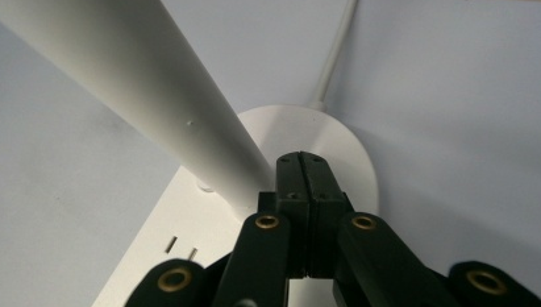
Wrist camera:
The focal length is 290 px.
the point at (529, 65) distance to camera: 14.9 centimeters
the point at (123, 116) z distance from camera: 6.1 centimeters
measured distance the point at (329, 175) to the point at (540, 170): 11.0 centimeters
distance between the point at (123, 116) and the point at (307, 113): 9.5 centimeters
